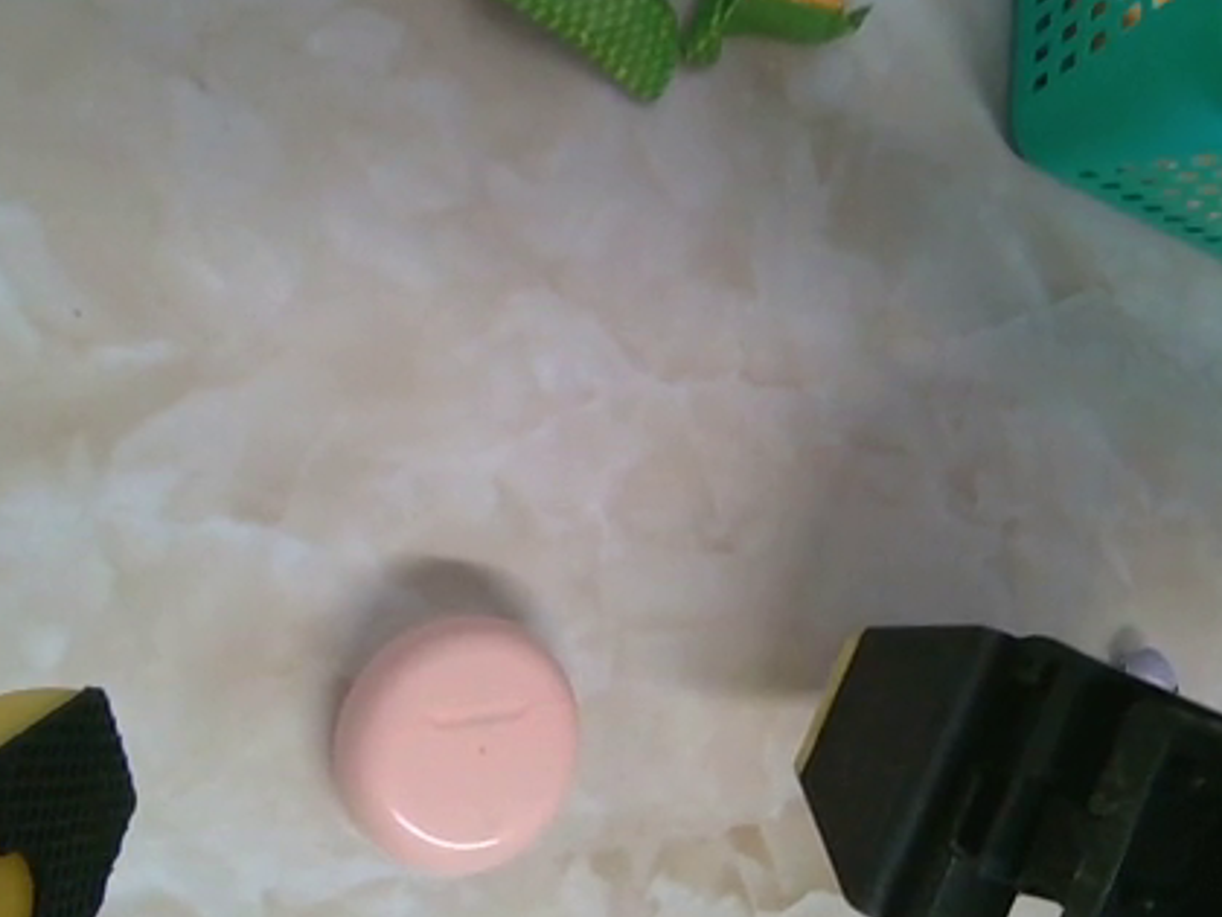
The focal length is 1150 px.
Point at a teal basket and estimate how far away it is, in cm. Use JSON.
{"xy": [1159, 103], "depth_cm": 30.2}
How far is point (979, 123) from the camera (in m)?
0.361
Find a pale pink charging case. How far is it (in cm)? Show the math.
Location: (455, 723)
Endpoints: (369, 834), (548, 655)
Apparent size = √((548 − 369)² + (834 − 655)²) = 253 px
True size ≈ 4.7 cm
Depth = focal length × true size / apparent size = 1150 × 4.7 / 253 = 21.4 cm
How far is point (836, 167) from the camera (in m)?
0.325
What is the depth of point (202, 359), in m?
0.227
